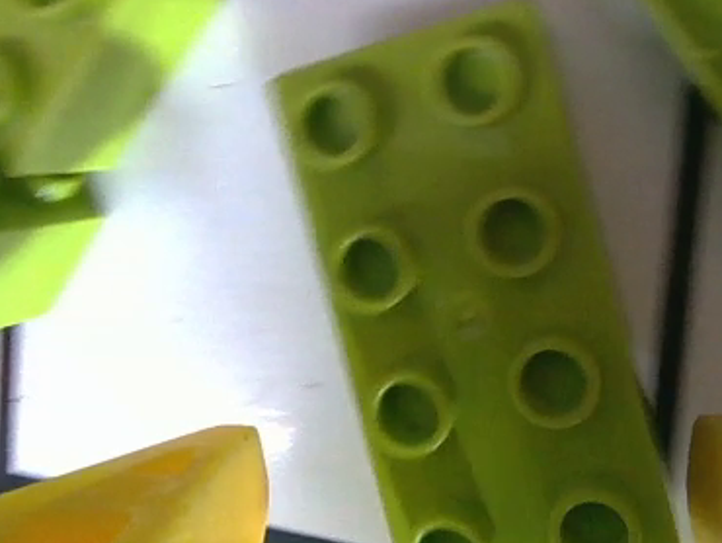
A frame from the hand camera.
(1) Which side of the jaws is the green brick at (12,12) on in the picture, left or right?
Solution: left
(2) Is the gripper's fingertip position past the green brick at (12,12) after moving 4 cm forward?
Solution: Yes
